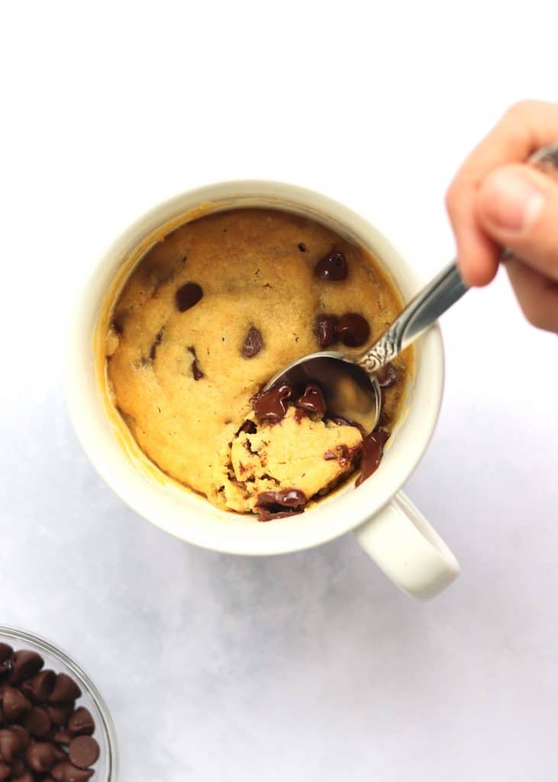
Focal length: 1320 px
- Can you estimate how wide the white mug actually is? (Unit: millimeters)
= 91
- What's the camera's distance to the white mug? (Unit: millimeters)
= 330
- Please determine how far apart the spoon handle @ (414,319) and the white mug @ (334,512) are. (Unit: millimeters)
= 52
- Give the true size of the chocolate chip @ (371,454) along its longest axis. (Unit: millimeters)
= 16
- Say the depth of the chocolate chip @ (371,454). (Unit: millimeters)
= 350
